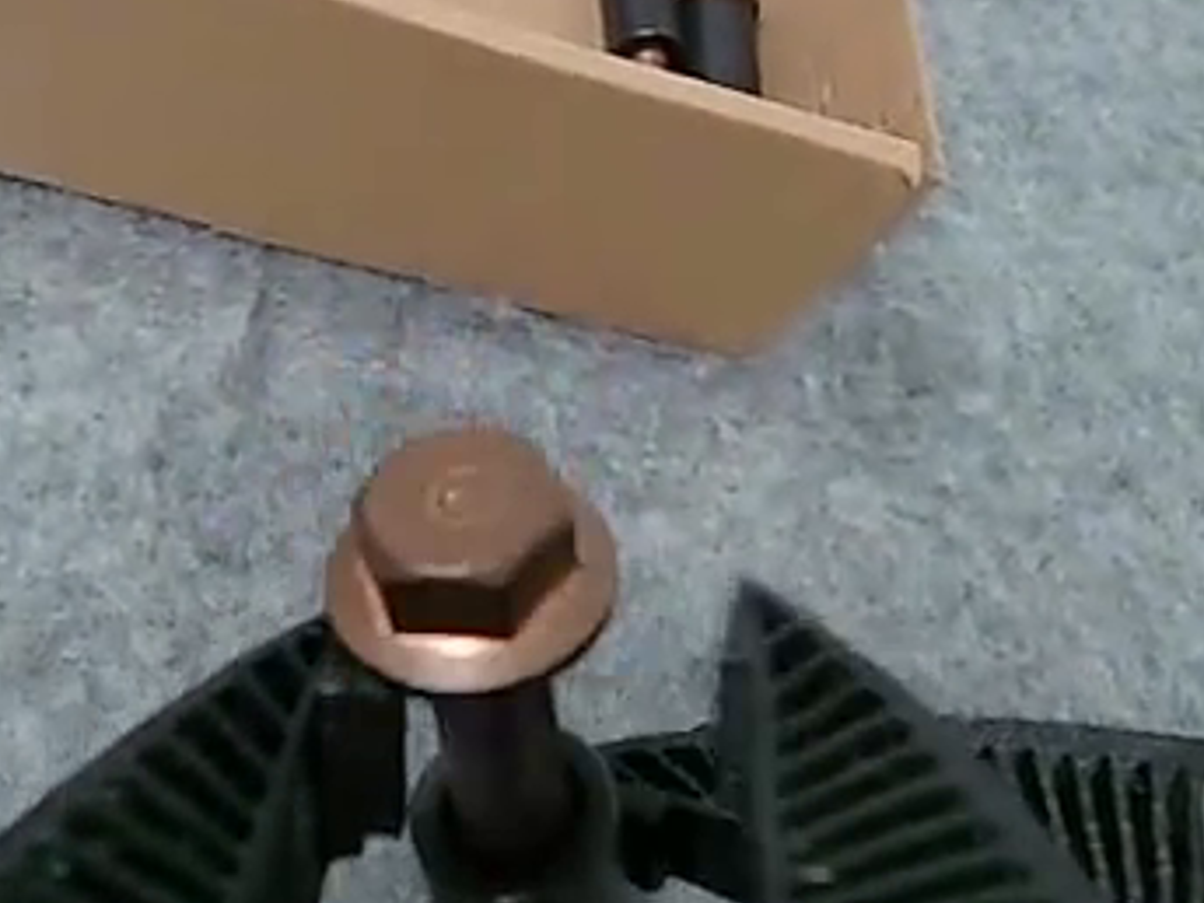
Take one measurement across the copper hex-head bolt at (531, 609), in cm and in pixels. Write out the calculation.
Actual size ≈ 1.8 cm
Edge pixels: (407, 688), (614, 557)
Size in the image = √((614 - 407)² + (688 - 557)²) = 245 px
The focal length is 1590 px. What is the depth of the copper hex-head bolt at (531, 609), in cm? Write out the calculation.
Distance from the camera = focal length · actual size / size in the image = 1590 · 1.8 / 245 = 11.7 cm
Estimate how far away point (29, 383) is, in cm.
27.5
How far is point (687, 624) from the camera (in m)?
0.290
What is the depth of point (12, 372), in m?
0.275
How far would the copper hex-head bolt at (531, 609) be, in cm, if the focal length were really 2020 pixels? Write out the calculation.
Distance from the camera = focal length · actual size / size in the image = 2020 · 1.8 / 245 = 14.8 cm
